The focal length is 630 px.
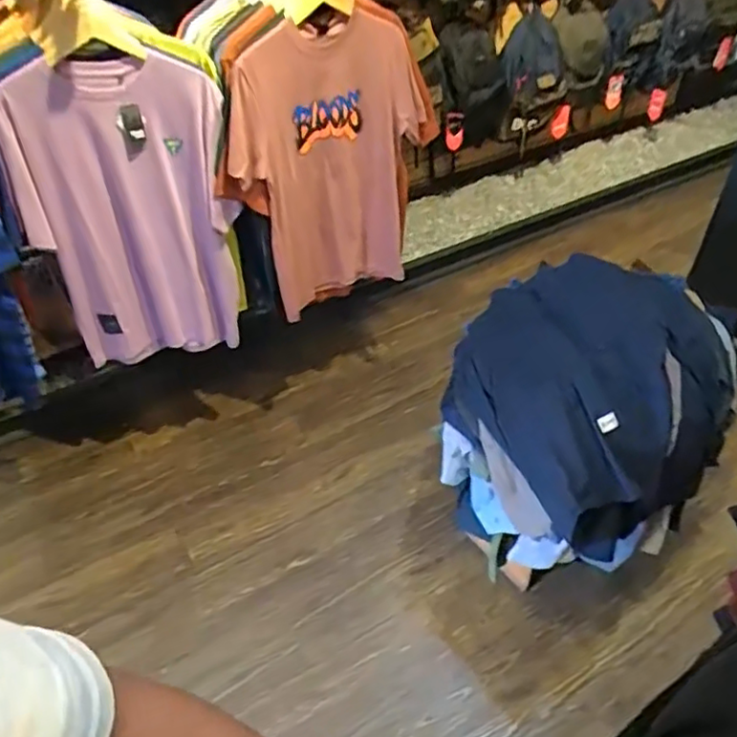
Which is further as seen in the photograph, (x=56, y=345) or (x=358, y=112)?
(x=56, y=345)

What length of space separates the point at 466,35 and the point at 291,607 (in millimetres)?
1880

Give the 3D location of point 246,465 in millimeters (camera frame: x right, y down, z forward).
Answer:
(-353, 279, 1830)

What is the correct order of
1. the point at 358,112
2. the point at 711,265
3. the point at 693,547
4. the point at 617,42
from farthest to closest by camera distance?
the point at 617,42 → the point at 711,265 → the point at 693,547 → the point at 358,112

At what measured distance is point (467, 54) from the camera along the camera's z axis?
2.188 m

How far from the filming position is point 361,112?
57.37 inches

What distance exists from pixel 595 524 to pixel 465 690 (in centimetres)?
50.9

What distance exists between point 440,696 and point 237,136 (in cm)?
125.1

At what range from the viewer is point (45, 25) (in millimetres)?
1169

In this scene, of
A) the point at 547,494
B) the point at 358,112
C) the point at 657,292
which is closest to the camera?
the point at 547,494

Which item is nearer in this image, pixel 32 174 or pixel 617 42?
pixel 32 174

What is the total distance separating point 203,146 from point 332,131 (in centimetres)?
31.4

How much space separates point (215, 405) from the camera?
206.2 cm

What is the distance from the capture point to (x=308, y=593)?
60.91 inches

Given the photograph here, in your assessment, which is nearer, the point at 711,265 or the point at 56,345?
the point at 56,345

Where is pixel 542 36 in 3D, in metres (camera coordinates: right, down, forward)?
(0.631, -1.204, 2.306)

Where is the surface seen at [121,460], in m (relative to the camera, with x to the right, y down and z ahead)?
(-0.732, 0.273, 1.882)

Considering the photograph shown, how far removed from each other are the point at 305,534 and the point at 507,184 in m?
1.721

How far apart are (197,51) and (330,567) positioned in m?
1.202

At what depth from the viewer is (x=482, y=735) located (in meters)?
1.326

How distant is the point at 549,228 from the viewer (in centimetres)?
251.5

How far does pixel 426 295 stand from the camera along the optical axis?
7.350 feet

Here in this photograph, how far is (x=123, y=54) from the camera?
3.997 feet
